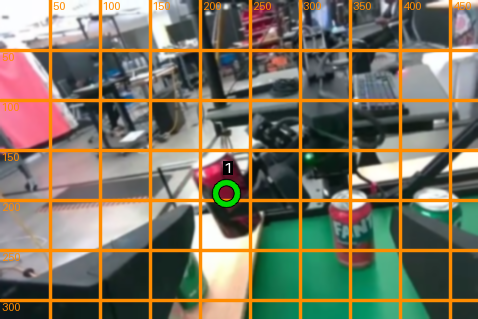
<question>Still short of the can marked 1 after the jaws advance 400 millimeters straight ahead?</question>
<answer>No.</answer>
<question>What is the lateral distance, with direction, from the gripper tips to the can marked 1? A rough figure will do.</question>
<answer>Measured sideways from the fingers, the position of the can marked 1 is 67 millimeters left.</answer>
